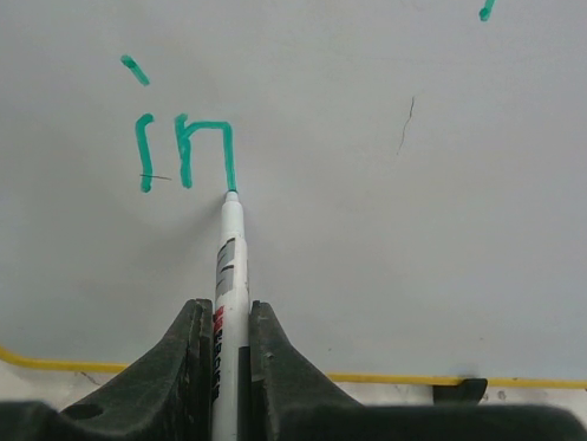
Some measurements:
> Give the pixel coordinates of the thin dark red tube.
This photo doesn't show any thin dark red tube.
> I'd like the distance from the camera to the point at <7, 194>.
17.5 centimetres
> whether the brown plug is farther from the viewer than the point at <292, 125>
This photo doesn't show any brown plug.
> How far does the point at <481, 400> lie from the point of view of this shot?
30.3 centimetres
